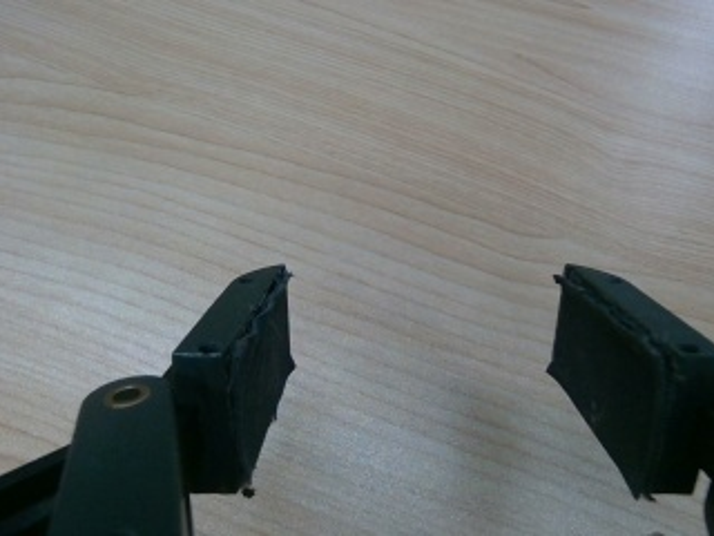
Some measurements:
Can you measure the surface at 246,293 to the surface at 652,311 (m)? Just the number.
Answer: 0.068
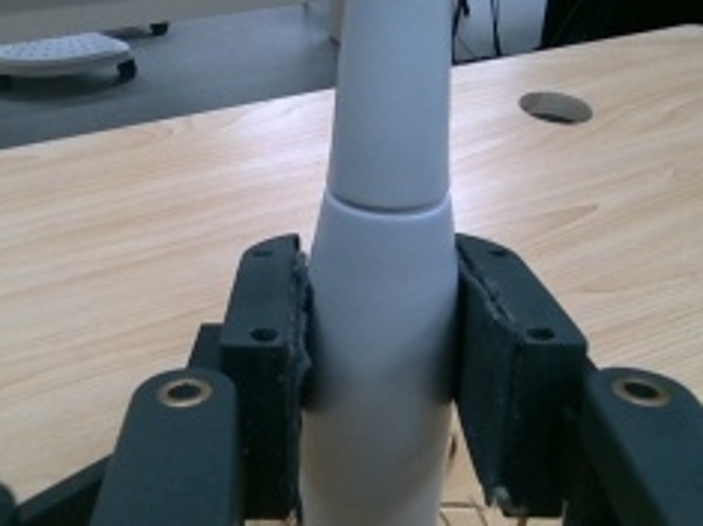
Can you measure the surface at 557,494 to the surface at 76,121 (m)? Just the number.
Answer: 1.578
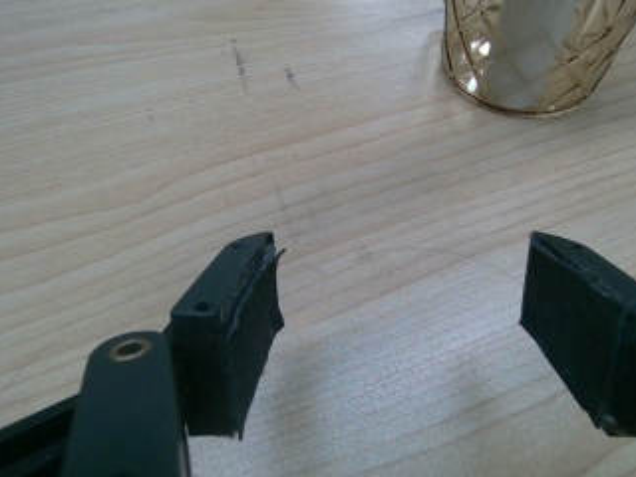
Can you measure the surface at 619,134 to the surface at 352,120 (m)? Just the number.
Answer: 0.111
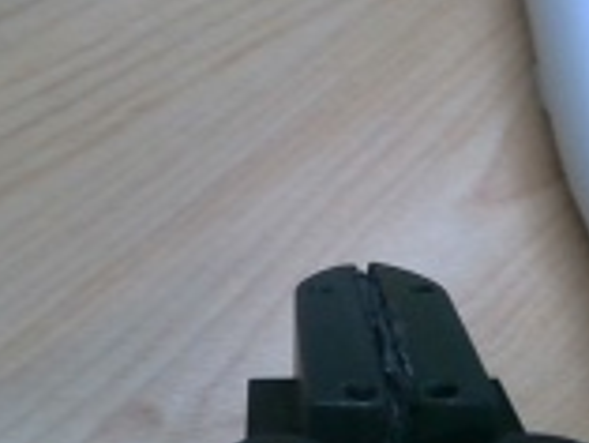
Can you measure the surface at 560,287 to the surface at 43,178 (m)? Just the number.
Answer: 0.099
